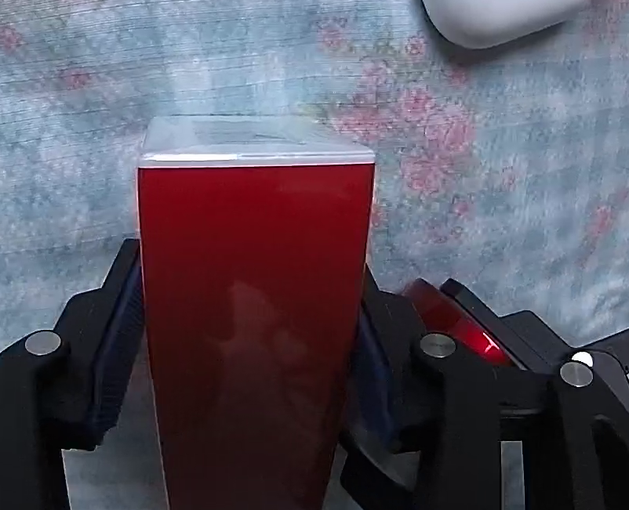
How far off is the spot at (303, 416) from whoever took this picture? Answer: 105mm
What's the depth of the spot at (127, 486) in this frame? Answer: 154mm
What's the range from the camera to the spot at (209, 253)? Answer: 83mm
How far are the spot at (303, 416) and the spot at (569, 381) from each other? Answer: 56mm
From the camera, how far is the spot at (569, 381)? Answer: 80mm
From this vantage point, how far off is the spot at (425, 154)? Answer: 125mm
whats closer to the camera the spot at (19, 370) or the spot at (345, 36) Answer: the spot at (19, 370)
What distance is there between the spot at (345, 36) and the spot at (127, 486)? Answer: 165mm
